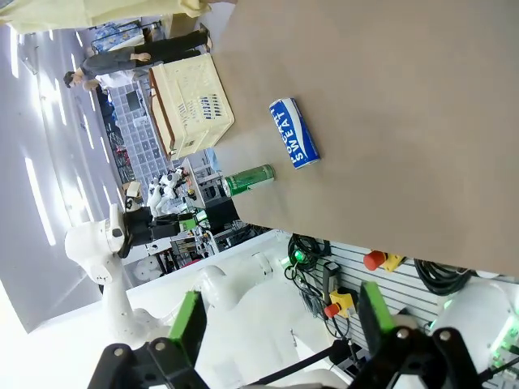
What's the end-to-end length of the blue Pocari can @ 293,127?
12.9 cm
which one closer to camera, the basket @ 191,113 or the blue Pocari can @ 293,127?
The blue Pocari can
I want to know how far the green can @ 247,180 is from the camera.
71.8 cm
